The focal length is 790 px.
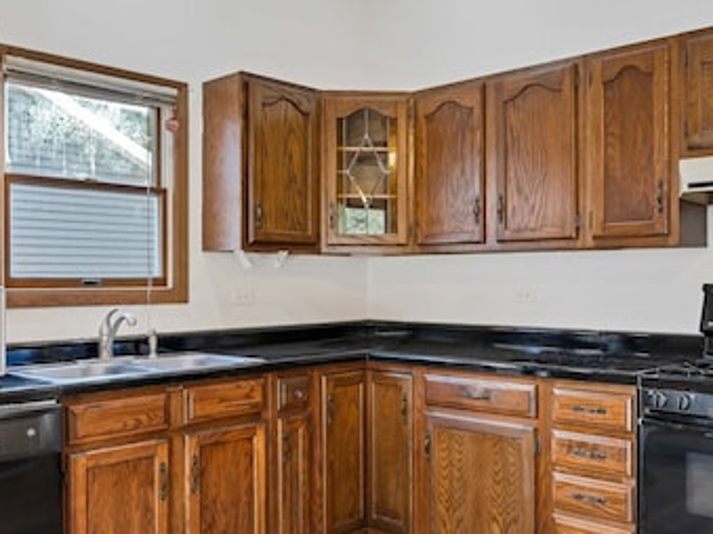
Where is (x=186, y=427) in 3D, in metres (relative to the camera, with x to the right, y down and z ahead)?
(-0.64, 0.61, 2.97)

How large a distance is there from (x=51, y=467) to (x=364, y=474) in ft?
4.97

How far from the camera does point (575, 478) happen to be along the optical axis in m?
2.88

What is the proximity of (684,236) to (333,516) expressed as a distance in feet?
6.31

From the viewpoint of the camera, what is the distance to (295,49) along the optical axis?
4.26 m

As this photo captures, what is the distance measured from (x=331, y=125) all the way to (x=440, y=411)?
1.53 meters

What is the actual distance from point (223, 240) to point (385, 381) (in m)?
1.00

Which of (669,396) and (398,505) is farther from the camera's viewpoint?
(398,505)

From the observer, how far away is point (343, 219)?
12.9 feet

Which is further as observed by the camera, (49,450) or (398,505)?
(398,505)

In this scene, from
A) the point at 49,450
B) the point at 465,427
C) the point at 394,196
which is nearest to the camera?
the point at 49,450

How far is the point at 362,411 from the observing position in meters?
3.64

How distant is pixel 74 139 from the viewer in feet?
11.6

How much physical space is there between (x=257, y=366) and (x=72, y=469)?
81 cm

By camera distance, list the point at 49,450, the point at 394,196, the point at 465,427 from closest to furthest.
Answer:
the point at 49,450 → the point at 465,427 → the point at 394,196

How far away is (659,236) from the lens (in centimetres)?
300

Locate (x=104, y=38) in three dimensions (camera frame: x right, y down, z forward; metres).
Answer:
(-1.09, -0.99, 3.58)

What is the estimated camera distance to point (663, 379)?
2611 mm

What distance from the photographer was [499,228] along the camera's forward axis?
3.56 meters

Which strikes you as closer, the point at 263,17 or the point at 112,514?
the point at 112,514

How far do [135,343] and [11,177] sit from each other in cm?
85

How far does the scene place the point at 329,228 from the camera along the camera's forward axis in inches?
154

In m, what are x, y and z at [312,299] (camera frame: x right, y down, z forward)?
(-0.23, 0.18, 4.29)
